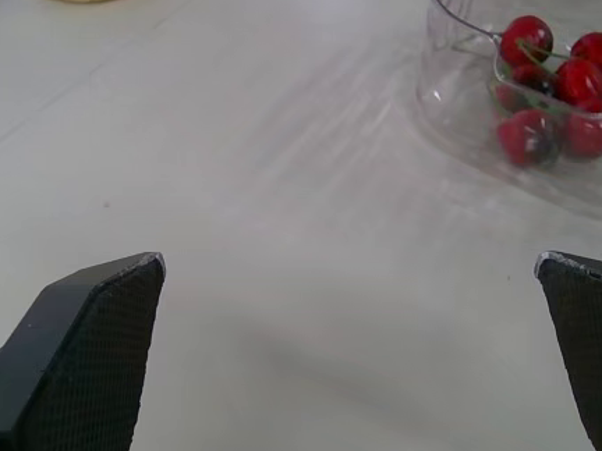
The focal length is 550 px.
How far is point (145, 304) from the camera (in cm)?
9.0
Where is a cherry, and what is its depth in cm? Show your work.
Pixel: (528, 34)
Endpoints: (501, 45), (551, 34)
Size in pixels = √((551 − 501)² + (45 − 34)²) = 51 px
Real size ≈ 2.9 cm
Depth = focal length × real size ÷ size in pixels = 550 × 2.9 ÷ 51 = 31.3 cm
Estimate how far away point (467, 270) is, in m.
0.244
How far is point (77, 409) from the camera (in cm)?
6.6
